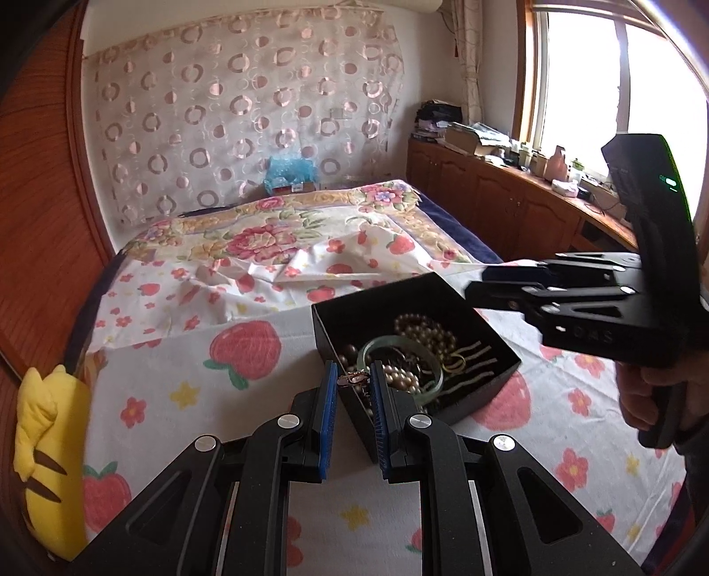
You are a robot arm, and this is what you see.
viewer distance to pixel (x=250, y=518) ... 4 cm.
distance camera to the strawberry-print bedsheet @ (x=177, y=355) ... 24 cm.
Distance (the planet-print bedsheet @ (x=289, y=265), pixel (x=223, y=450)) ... No planet-print bedsheet in this image.
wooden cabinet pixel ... (x=510, y=200)
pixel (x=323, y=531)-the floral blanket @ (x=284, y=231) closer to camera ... Pixel (x=323, y=531).
